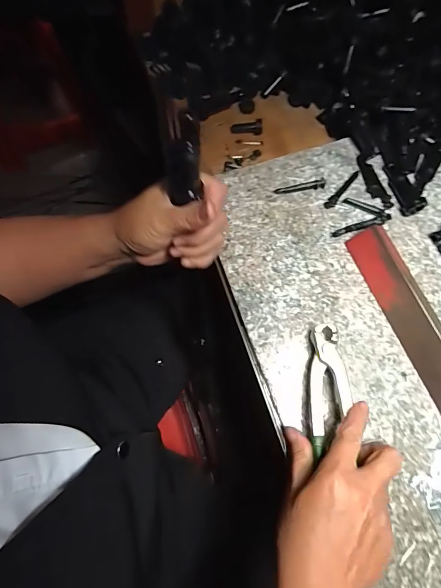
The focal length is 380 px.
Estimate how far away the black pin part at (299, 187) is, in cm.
42.4
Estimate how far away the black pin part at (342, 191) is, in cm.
42.7
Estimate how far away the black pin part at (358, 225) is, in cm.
41.3
